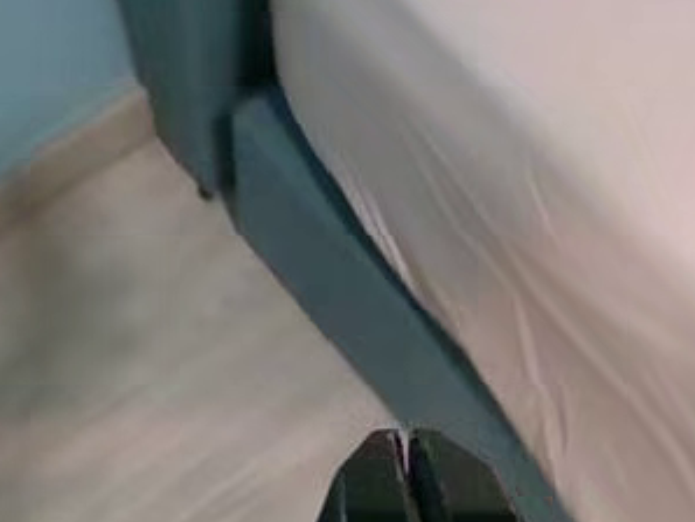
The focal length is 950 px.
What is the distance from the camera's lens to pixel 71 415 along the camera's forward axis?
751mm

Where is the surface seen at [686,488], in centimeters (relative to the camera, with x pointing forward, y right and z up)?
(41.6, 14.9, -10.0)

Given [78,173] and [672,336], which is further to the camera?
[78,173]

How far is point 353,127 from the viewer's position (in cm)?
50.5

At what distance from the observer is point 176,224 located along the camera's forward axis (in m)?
0.826

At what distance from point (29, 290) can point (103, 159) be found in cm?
12.9

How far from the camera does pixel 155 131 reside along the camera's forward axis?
84.3cm

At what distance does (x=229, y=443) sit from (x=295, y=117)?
285 mm

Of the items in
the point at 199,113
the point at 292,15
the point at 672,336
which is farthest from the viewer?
the point at 199,113

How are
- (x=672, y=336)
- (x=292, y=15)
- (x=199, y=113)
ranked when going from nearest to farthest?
(x=672, y=336) → (x=292, y=15) → (x=199, y=113)

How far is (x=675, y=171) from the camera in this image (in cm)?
41.4

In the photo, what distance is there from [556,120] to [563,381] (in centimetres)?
12.3

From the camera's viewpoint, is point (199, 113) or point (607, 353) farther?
point (199, 113)

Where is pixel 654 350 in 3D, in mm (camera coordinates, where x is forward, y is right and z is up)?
(404, 129, -39)

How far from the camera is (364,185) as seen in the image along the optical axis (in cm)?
52.7

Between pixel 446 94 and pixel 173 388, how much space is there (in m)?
0.414

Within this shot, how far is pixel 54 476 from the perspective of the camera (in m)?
0.728

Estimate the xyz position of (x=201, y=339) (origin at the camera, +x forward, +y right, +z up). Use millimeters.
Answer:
(786, -121, -66)

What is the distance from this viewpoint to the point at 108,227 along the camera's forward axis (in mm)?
822

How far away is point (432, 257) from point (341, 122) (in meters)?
0.086

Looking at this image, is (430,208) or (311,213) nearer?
(430,208)

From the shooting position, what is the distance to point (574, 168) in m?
0.417

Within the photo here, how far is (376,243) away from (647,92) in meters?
0.189
